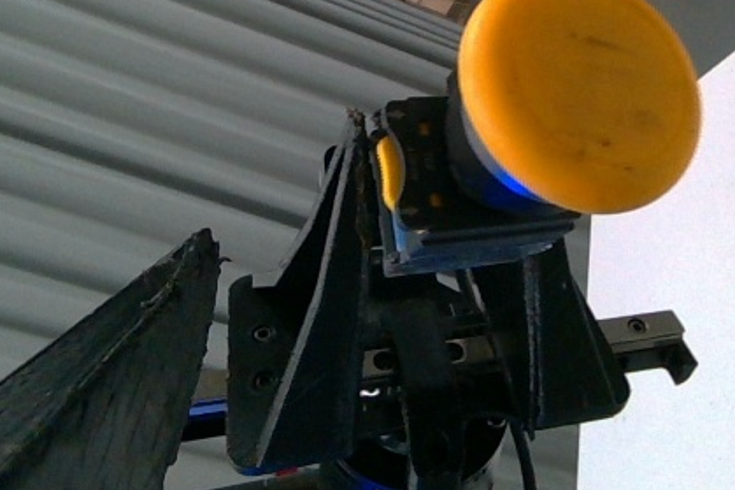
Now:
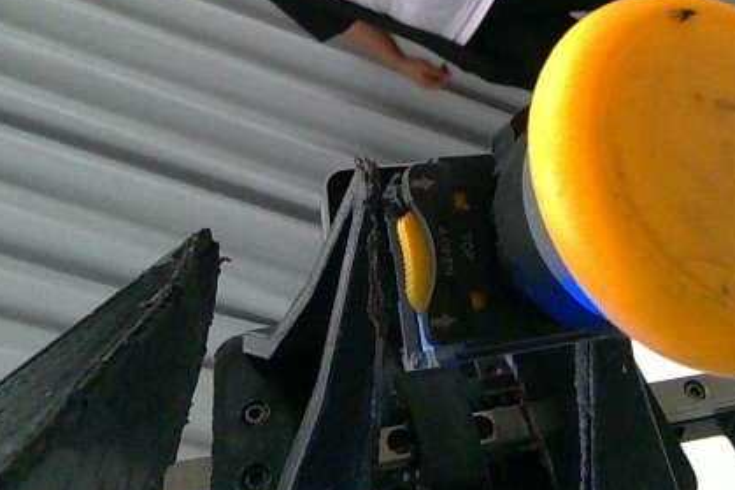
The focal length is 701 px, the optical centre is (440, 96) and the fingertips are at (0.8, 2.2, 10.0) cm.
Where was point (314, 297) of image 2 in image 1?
[313, 229]
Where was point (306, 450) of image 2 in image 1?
[306, 342]
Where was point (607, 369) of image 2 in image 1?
[550, 285]
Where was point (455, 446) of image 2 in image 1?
[429, 357]
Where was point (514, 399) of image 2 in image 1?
[482, 331]
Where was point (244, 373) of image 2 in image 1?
[254, 303]
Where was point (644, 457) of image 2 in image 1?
[582, 362]
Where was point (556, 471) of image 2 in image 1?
[514, 383]
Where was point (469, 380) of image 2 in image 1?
[444, 317]
